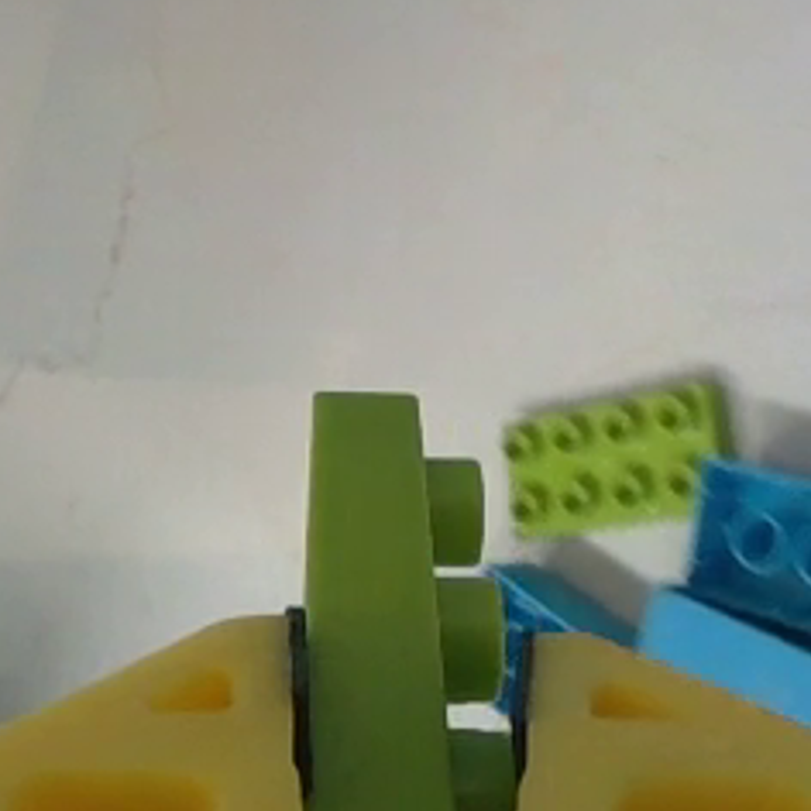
Q1. I'm curious how wide the lime green brick at (623, 458) is. Report lengths in cm. Roughly is fine. Answer in a sentence.
A1. To fit around the lime green brick at (623, 458), the fingers should spread 3 centimetres.

Q2. Find the depth of the lime green brick at (623, 458). Report lengths in cm. Roughly is fine. Answer in a sentence.
A2. In camera coordinates, the lime green brick at (623, 458) has a depth of 35 centimetres.

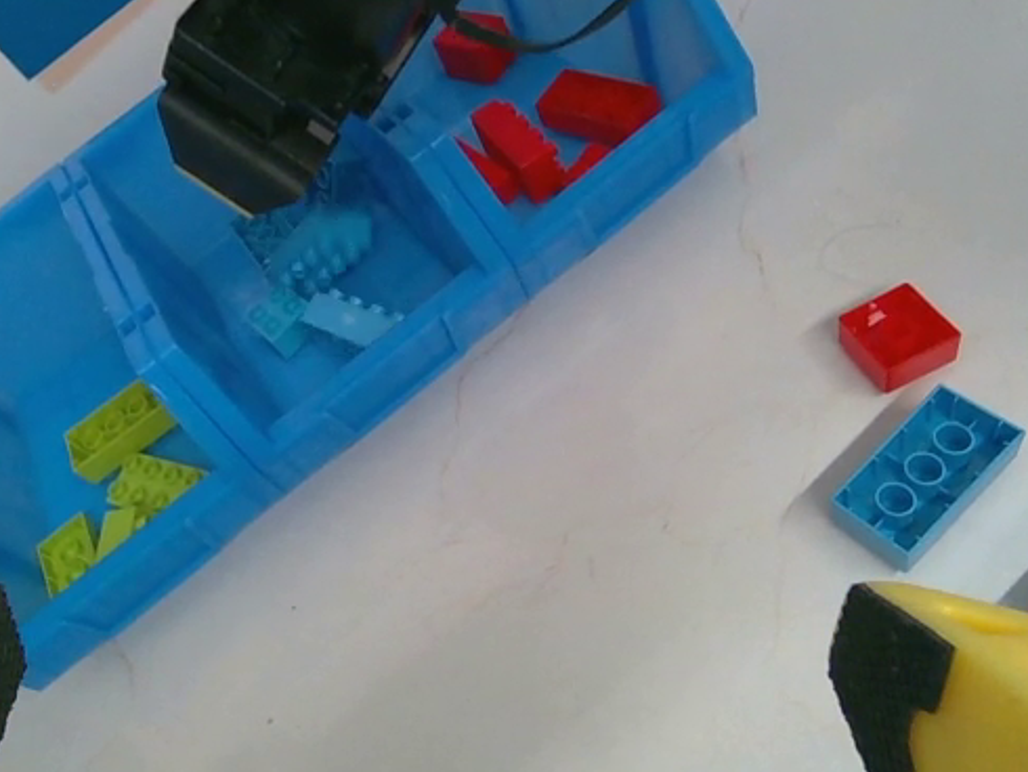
Q3. Find the depth of the small green brick at (133, 420). Report lengths in cm. Roughly is fine. Answer in a sentence.
A3. In camera coordinates, the small green brick at (133, 420) has a depth of 47 centimetres.

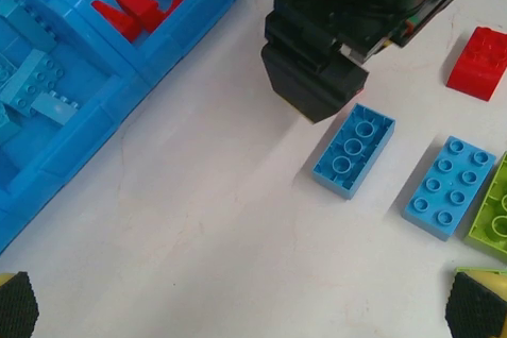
Q4. Find the depth of the blue brick at (342, 168). Report lengths in cm. Roughly is fine. Answer in a sentence.
A4. In camera coordinates, the blue brick at (342, 168) has a depth of 30 centimetres.

